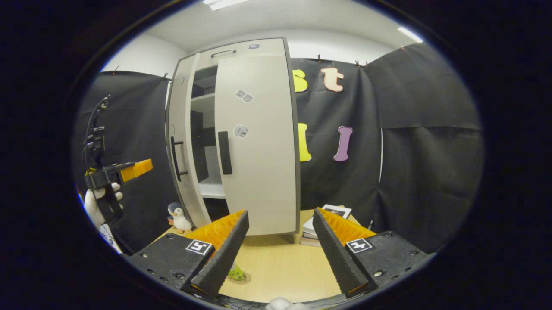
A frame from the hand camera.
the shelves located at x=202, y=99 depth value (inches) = 18.1
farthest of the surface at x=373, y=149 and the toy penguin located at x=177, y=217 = surface at x=373, y=149
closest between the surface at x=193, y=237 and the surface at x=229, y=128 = surface at x=193, y=237
